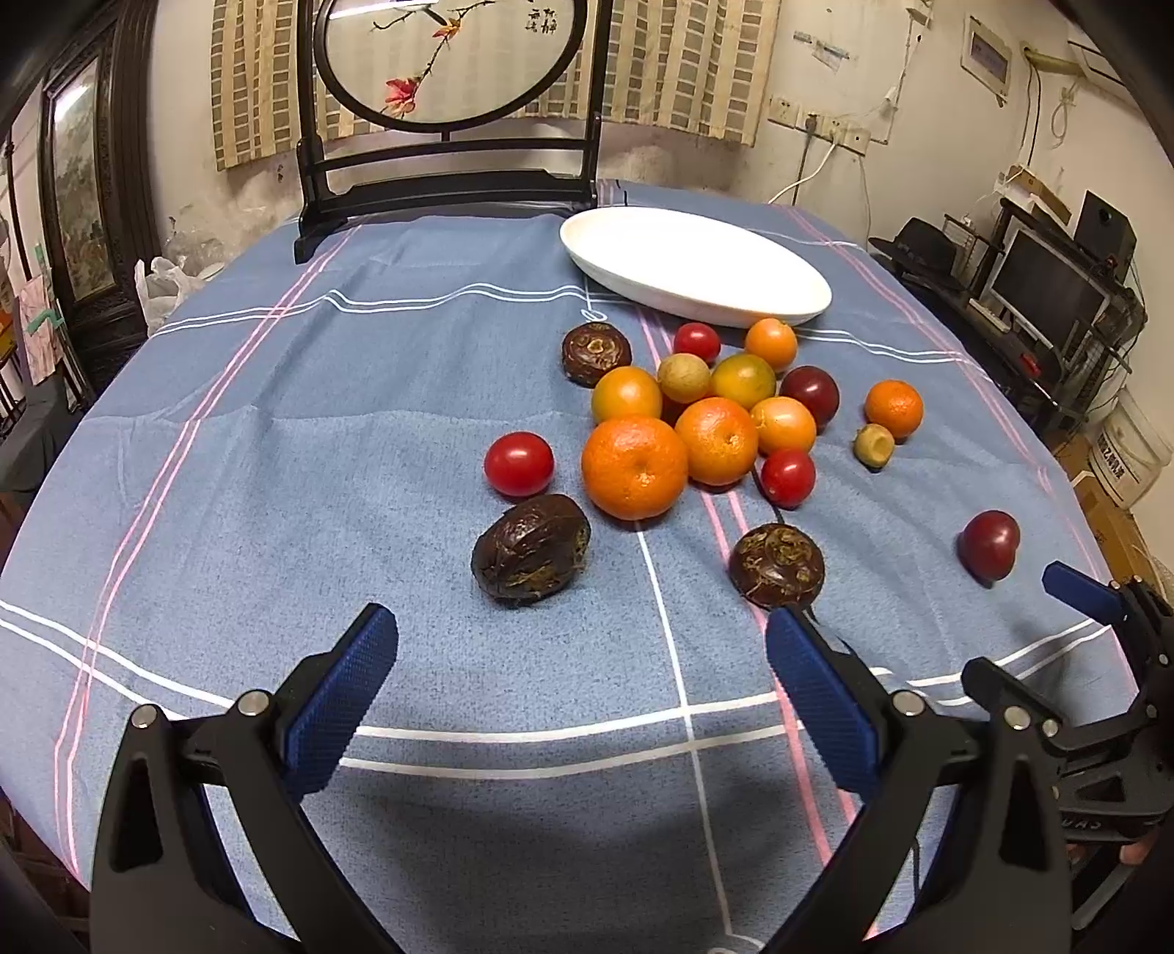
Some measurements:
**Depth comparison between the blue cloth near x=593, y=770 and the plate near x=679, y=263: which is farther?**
plate

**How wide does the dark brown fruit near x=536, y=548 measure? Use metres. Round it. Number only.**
0.04

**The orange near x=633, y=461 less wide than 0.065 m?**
Yes.

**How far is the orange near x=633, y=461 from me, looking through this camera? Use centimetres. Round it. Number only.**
18

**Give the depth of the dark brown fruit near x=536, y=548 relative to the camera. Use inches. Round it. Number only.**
6

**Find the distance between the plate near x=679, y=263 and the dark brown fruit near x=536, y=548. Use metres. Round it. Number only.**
0.37

